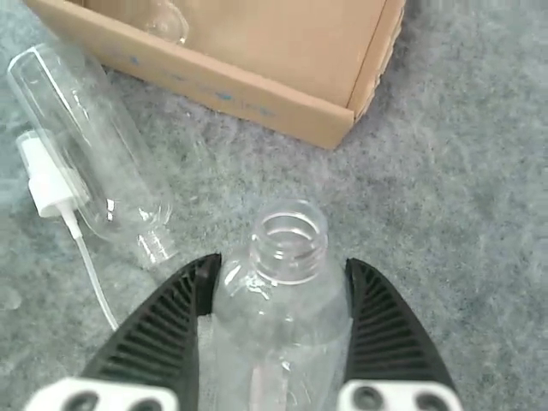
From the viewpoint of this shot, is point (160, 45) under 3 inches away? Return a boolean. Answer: False
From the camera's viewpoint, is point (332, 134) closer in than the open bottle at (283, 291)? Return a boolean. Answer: False
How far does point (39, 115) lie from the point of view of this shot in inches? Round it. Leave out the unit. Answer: 8
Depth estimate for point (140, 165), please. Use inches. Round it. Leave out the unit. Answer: 8
